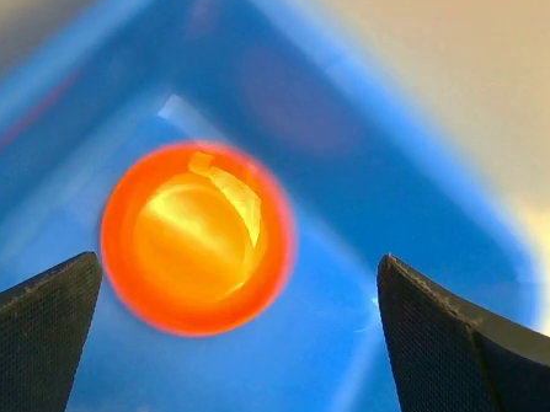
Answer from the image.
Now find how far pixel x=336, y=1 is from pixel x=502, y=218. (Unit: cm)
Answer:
That's roughly 21.1 centimetres.
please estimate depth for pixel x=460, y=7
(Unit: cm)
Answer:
It's 28.1 centimetres away.
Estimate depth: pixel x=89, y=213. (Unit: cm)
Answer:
Maybe 37.4 centimetres.
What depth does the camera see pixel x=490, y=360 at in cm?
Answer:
Close to 7.8 centimetres.
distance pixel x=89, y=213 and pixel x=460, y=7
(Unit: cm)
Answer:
29.5 centimetres
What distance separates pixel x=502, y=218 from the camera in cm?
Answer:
Roughly 38.5 centimetres from the viewpoint.
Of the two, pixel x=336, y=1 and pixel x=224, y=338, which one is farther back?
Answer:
Pixel x=224, y=338, I'd say.
